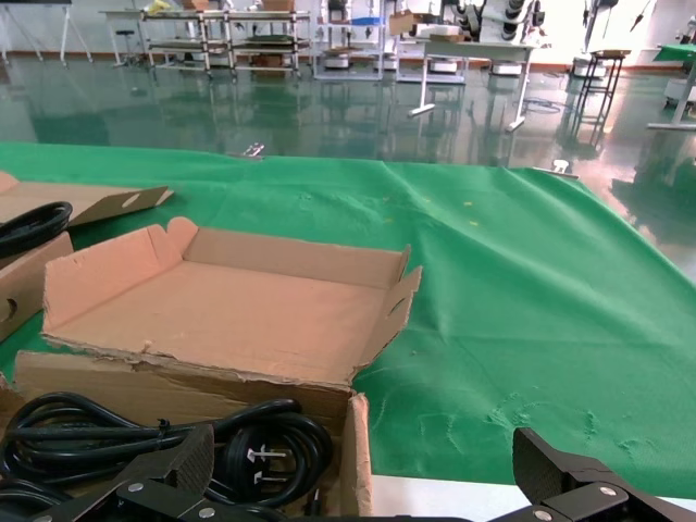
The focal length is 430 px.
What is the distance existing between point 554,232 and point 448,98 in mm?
3945

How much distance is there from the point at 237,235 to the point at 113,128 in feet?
11.70

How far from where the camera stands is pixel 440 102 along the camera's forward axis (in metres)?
3.98

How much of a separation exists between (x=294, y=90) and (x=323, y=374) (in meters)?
4.46

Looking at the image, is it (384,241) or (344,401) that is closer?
(344,401)

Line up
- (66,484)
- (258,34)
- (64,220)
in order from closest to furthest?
(66,484), (64,220), (258,34)

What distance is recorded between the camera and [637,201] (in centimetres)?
238.7

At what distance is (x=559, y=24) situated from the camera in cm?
432.6

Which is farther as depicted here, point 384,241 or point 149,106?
point 149,106

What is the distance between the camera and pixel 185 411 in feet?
0.91

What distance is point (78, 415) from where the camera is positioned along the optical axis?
0.875ft

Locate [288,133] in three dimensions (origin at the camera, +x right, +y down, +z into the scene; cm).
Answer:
(-47.6, -100.6, 329.7)

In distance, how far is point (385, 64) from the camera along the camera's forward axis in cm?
472.1

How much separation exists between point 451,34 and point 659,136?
73.66 inches

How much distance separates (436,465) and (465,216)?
13.91 inches

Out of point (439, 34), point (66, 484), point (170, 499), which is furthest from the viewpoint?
point (439, 34)

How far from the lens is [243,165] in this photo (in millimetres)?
690

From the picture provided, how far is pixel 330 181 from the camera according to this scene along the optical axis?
2.105ft

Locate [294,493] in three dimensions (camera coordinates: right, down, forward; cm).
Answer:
(-3.1, 12.5, 23.0)

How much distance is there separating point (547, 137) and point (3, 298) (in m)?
3.55

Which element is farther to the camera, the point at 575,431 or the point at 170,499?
the point at 575,431

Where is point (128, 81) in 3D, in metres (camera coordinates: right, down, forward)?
(-2.426, -1.996, 4.623)

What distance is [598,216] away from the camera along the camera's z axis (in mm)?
545
